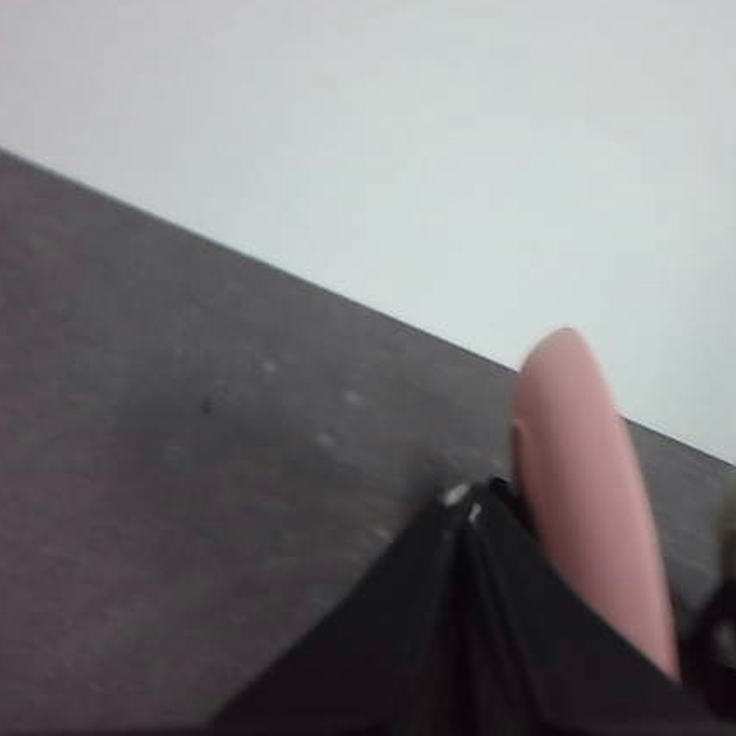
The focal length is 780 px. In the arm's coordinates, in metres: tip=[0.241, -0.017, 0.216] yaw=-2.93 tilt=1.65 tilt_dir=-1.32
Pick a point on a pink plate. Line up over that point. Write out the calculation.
Pink plate: pixel (595, 497)
Going straight down, the gripper lands: below the picture
Error right in the picture ≈ 0.079 m
Error up in the picture ≈ 0.155 m
Picture right, in the arm's axes = (cos(yaw), sin(yaw)) = (cos(-2.93), sin(-2.93)) = (-0.978, -0.210)
Picture up, in the arm's axes = (-sin(yaw), cos(yaw)) = (0.210, -0.978)
Move = error right × picture right + error up × picture up = 0.079 × (-0.978, -0.210) + 0.155 × (0.210, -0.978) = (-0.045, -0.168) m
Goal = tip + move = (0.241, -0.017) + (-0.045, -0.168) = (0.196, -0.185) m
Length of the move = √((-0.045)² + (-0.168)²) = 0.174 m
Lined up before the move (within 0.02 m)? 0.174 ≥ 0.02, so no
